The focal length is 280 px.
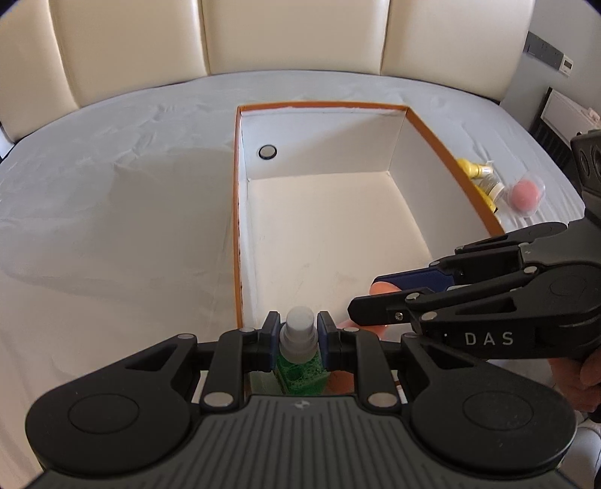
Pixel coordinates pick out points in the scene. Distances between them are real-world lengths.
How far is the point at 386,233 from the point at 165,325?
0.268 metres

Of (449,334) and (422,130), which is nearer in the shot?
(449,334)

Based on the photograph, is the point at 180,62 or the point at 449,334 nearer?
the point at 449,334

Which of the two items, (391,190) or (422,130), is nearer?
(422,130)

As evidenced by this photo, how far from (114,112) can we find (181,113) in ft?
0.820

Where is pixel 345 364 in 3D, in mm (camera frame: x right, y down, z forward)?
(16, 43, 101)

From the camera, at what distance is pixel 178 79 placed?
1.979ft

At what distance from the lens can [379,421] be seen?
53 millimetres

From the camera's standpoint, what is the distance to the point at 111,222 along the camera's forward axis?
33.7 cm

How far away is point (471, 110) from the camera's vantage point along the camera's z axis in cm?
56.2

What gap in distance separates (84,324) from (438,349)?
0.347 metres

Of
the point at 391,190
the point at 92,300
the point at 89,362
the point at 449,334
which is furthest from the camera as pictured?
the point at 391,190

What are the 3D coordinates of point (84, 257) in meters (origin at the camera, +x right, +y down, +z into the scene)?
(-0.298, 0.008, 0.301)

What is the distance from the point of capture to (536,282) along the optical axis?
3.40 inches

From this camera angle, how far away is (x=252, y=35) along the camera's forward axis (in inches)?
20.84

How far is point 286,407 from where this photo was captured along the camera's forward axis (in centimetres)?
5.8

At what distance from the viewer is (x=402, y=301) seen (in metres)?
0.130

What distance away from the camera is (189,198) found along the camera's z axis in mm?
361

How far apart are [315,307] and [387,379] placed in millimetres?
204

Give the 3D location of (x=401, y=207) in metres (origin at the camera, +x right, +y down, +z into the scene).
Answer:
(0.131, -0.059, 0.353)

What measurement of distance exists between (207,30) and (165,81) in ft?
0.613

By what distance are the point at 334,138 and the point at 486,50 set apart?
675 mm

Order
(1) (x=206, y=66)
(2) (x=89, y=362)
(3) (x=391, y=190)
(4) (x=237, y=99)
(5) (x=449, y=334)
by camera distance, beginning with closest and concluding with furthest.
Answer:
(5) (x=449, y=334)
(2) (x=89, y=362)
(3) (x=391, y=190)
(4) (x=237, y=99)
(1) (x=206, y=66)
